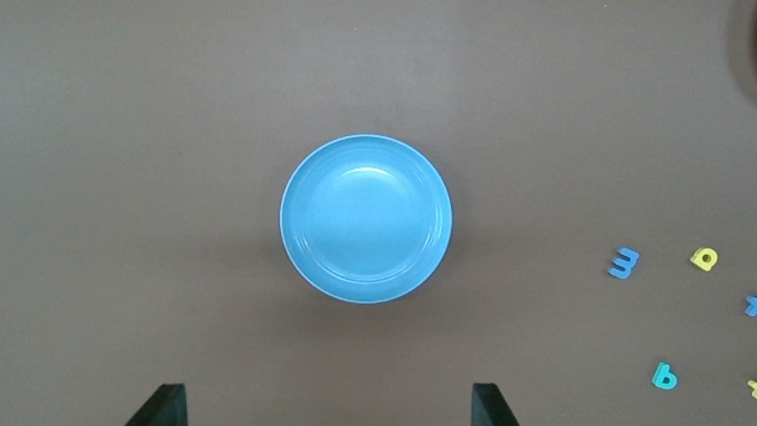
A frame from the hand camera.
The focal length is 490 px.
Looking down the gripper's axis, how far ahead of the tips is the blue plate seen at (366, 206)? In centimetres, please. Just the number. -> 41.6
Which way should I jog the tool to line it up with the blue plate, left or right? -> right
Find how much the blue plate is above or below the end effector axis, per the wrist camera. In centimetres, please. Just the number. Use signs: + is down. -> -3.2
